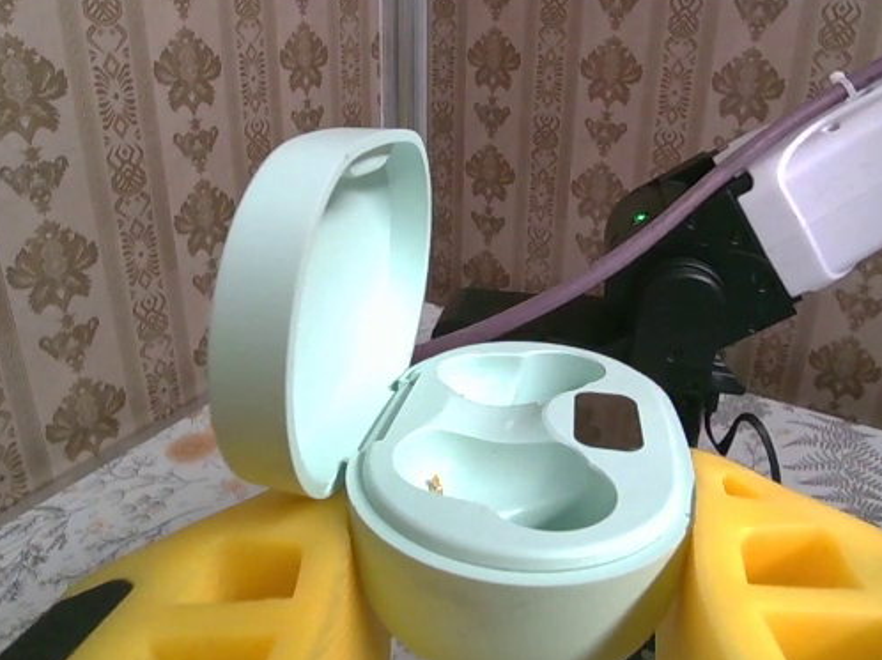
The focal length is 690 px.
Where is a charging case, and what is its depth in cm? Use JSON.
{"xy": [512, 473], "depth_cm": 8.5}
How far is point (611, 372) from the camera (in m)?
0.10
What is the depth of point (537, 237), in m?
0.83
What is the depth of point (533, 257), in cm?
84.3
